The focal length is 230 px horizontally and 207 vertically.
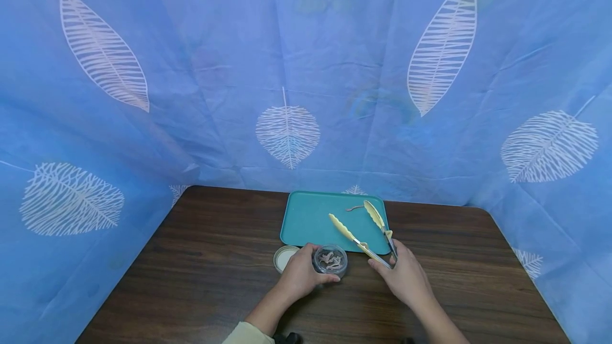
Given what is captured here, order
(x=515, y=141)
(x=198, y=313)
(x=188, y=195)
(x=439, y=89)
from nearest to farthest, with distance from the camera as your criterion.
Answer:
(x=439, y=89), (x=198, y=313), (x=515, y=141), (x=188, y=195)

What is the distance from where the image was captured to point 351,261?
617mm

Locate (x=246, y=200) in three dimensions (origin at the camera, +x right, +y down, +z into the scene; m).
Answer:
(-0.181, 0.105, 0.780)

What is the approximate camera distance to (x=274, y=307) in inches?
16.91

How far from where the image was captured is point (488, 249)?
624 millimetres

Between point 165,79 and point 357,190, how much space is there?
0.603m

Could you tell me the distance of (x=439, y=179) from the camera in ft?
2.064

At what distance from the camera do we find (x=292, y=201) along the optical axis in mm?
738

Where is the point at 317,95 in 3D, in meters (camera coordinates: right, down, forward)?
(0.040, -0.188, 0.500)

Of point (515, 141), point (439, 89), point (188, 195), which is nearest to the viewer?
point (439, 89)

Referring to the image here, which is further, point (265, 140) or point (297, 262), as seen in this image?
point (265, 140)

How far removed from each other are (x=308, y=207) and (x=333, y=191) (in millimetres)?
105

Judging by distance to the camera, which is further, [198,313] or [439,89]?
[198,313]

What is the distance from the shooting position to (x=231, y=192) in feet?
2.685

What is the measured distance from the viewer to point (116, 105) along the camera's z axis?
0.471 meters

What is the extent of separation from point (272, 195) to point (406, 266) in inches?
18.76

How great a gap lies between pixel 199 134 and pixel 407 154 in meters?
0.532

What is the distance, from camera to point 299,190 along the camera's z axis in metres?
0.760

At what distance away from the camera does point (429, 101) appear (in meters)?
0.461

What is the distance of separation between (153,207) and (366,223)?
62.7cm

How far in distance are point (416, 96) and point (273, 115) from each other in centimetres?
30.8

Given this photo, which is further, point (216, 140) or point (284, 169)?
point (284, 169)

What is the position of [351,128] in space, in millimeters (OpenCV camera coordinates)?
(127, -119, 555)
